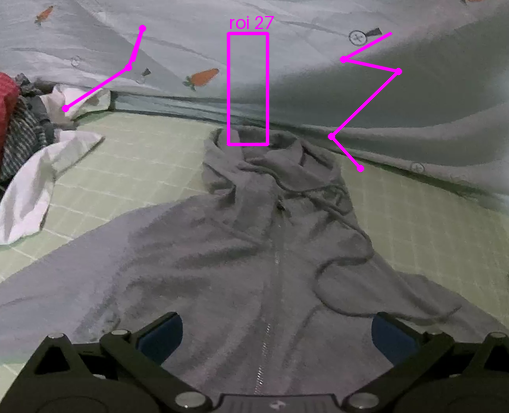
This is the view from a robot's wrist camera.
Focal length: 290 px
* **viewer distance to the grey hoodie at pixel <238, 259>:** 31.1 centimetres
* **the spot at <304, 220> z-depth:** 35.4 centimetres
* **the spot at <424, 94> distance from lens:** 39.9 centimetres
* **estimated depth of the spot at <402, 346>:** 9.0 centimetres
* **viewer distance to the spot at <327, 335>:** 24.6 centimetres
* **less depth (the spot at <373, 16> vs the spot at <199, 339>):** the spot at <199, 339>
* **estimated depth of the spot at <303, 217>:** 35.9 centimetres
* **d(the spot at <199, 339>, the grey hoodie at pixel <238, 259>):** 10.3 centimetres
